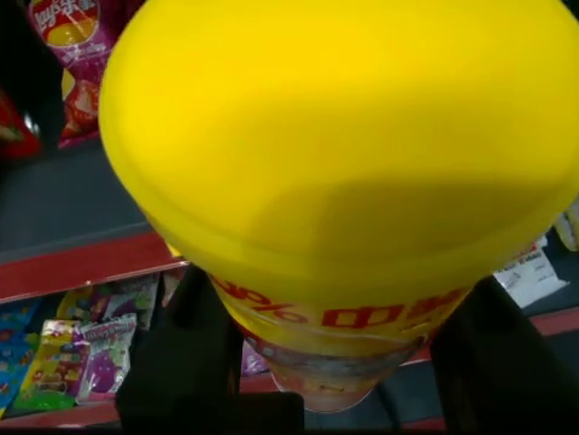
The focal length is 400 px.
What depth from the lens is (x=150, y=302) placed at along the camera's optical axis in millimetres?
804

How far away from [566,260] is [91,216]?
0.758 m

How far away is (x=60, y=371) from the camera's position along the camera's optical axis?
73.4 cm

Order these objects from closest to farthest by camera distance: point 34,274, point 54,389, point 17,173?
point 34,274 → point 17,173 → point 54,389

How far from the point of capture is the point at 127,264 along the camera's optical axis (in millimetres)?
366

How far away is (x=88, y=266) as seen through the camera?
367 millimetres

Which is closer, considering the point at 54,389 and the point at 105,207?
the point at 105,207

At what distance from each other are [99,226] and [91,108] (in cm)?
15.9

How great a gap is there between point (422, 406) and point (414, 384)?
5.2cm

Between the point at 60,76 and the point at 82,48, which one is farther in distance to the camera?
the point at 60,76

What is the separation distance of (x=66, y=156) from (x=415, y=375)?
908mm

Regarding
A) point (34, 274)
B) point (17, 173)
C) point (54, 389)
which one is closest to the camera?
point (34, 274)

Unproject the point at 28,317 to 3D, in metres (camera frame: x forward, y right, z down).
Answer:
(0.839, -0.548, 0.210)

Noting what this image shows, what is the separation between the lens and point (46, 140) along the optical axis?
502mm

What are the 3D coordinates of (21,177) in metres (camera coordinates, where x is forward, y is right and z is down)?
(0.459, -0.306, -0.046)

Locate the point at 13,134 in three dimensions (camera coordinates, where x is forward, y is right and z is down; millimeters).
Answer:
(487, -333, -100)

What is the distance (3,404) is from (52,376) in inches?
3.55

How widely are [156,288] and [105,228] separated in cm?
49.1

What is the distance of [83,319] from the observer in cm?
80.8

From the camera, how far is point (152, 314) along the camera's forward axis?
0.782 m

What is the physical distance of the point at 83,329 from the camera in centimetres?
77.1

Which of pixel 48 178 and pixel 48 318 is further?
pixel 48 318

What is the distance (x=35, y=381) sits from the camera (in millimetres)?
728
